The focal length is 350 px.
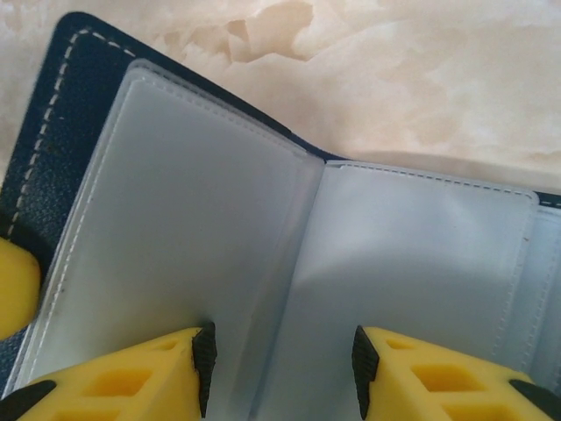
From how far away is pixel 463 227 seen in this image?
0.09m

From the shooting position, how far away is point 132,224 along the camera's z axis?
0.07 meters

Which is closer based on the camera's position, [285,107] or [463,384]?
[463,384]

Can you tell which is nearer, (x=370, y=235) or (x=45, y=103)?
(x=45, y=103)

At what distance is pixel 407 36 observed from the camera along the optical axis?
11.4cm

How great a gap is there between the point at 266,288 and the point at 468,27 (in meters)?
0.10

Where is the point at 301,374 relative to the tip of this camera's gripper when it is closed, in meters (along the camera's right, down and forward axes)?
(0.006, 0.013, 0.010)

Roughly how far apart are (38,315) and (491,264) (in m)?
0.11

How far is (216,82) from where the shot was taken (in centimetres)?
14.5

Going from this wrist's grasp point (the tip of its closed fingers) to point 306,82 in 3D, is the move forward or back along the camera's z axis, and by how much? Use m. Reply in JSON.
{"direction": "forward", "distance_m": 0.034}

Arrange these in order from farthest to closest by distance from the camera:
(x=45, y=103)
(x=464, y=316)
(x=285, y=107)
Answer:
(x=285, y=107) → (x=464, y=316) → (x=45, y=103)

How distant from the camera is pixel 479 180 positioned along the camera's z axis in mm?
97

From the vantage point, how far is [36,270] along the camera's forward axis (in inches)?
2.63

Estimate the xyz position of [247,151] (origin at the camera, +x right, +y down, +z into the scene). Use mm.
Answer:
(-8, -16, 87)

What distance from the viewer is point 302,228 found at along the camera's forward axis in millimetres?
109

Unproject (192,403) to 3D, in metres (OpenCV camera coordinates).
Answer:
(-0.021, 0.044, 0.080)

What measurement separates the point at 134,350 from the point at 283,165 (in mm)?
59

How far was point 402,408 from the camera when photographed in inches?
2.37

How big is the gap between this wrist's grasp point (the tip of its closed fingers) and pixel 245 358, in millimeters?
16

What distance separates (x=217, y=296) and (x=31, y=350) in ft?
0.13

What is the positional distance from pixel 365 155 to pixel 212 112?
0.06 m

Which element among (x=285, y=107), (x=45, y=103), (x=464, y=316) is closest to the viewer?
(x=45, y=103)

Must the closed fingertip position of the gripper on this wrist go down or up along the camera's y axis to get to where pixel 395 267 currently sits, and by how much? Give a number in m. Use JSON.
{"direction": "up", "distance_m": 0.020}

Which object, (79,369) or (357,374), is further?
(357,374)

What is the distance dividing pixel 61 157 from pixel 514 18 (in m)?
0.13

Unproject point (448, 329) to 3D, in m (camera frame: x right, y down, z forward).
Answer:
(0.044, 0.030, 0.090)

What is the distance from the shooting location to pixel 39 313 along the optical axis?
0.07 metres
